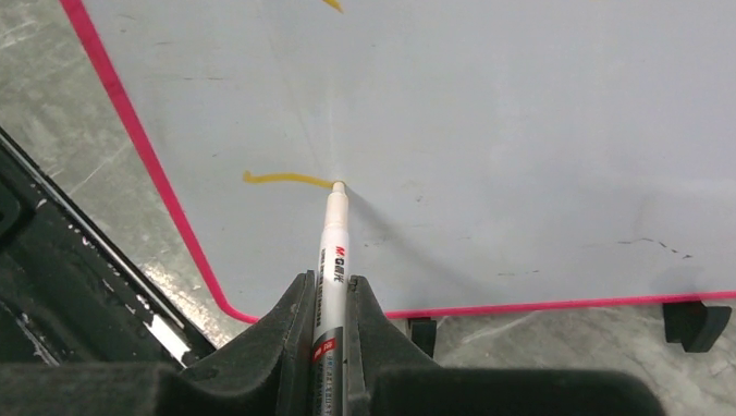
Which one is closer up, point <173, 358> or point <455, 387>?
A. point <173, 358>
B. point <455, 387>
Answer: B
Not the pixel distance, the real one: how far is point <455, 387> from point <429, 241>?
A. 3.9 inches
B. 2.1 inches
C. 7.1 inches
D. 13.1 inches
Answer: C
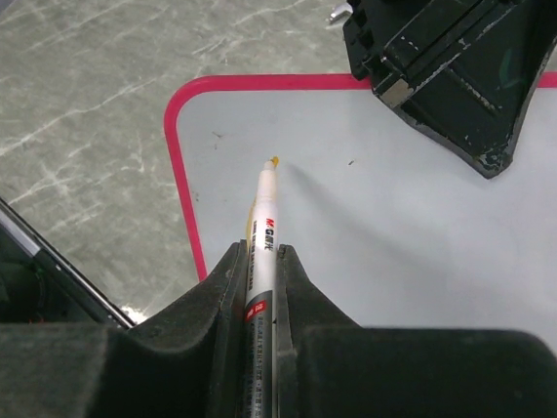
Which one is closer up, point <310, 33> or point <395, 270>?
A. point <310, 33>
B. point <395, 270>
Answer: B
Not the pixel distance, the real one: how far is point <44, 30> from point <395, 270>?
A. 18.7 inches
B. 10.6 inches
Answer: A
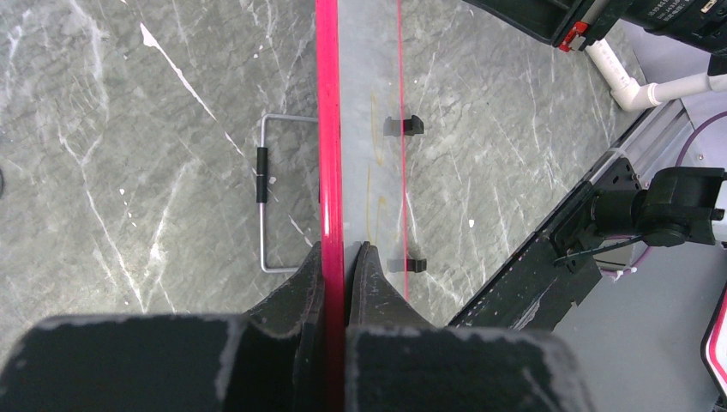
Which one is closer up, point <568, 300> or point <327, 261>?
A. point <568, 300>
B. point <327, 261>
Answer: B
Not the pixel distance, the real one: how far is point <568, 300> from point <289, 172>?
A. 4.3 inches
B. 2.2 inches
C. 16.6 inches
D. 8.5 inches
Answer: C
